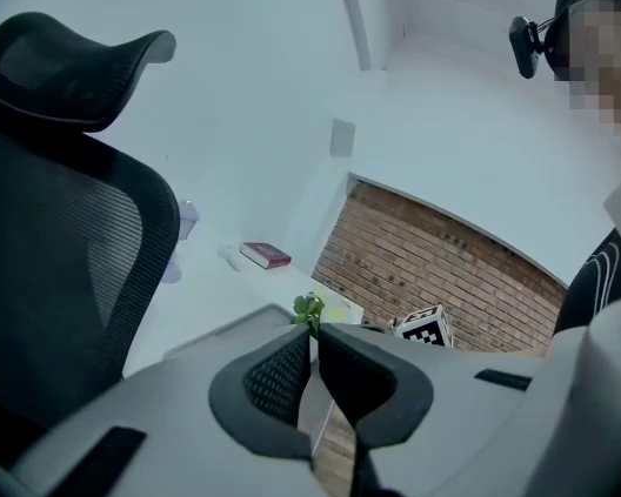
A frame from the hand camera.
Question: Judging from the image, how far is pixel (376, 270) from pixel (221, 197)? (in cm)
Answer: 98.6

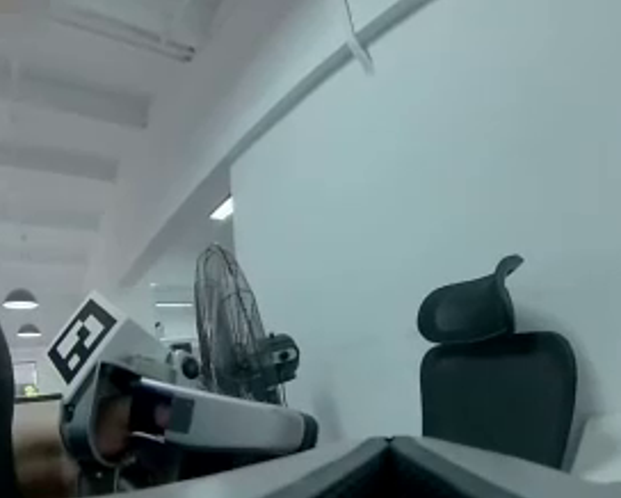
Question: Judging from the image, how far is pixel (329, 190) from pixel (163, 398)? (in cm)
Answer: 112.8

